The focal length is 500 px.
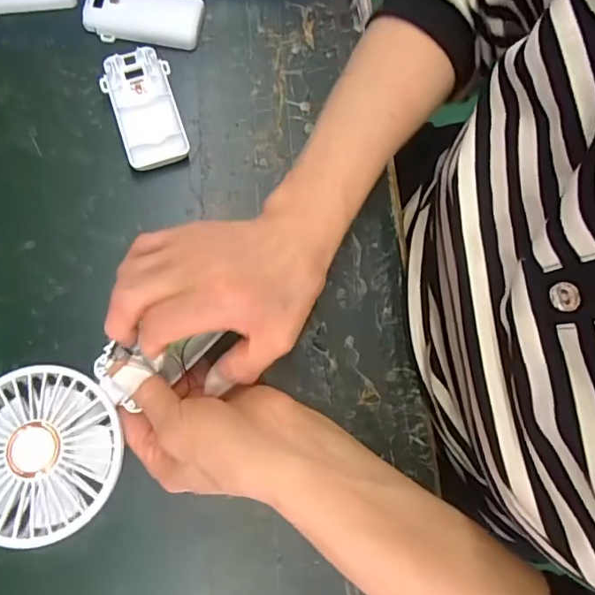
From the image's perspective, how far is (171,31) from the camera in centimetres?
37.7

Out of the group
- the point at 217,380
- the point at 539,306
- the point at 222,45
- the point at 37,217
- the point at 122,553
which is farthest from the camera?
the point at 222,45

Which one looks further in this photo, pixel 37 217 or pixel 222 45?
pixel 222 45

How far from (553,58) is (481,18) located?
0.085m

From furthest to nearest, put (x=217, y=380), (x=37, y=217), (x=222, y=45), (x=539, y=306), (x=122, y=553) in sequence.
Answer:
1. (x=222, y=45)
2. (x=37, y=217)
3. (x=122, y=553)
4. (x=217, y=380)
5. (x=539, y=306)

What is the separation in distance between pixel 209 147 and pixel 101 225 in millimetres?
100

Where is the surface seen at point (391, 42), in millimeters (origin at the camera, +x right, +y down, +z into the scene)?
(56, -158, 309)

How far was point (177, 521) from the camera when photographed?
321 millimetres

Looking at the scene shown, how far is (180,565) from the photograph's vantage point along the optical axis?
316 mm

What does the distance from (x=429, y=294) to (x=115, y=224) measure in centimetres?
21.9

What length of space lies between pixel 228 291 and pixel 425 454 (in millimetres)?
184

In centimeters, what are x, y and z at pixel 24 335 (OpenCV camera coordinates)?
(-18.6, 2.6, 32.2)

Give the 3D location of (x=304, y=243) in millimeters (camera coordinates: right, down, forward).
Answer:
(2, -31, 278)

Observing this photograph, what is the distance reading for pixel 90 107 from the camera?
1.174ft

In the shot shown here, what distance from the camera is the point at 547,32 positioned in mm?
237

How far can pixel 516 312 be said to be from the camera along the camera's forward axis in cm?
24.6

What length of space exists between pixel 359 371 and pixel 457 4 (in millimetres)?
233

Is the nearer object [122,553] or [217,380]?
[217,380]

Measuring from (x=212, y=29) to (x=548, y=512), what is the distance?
381 mm

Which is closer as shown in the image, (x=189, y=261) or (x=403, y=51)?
(x=189, y=261)

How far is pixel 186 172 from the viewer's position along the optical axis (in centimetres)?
36.3

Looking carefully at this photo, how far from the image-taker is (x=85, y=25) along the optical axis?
1.203 ft

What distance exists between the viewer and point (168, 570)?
1.031ft
